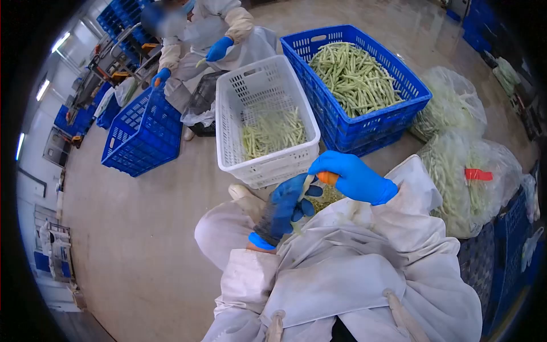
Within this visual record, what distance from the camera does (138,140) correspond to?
859mm

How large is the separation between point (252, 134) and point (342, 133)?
564 mm

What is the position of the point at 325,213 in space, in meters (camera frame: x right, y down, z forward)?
(0.154, 0.127, 0.648)

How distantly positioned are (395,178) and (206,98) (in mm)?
1277

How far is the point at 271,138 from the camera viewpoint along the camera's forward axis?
1.001 meters

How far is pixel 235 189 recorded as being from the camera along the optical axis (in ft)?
2.935

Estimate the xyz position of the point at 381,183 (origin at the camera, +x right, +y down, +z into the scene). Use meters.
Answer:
(0.161, 0.005, 0.263)

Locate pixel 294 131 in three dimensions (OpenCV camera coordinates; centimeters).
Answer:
(5.5, -27.2, 95.7)

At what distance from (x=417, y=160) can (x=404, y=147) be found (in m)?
0.664

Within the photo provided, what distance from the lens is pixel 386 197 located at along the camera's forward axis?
0.255 metres

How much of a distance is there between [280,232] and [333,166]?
160 mm

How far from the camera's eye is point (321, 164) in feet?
0.992

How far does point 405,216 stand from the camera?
22.9cm

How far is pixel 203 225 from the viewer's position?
0.468m

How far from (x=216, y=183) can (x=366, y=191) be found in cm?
90.7

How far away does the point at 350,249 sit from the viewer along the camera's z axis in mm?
387

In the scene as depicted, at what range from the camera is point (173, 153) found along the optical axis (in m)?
1.135
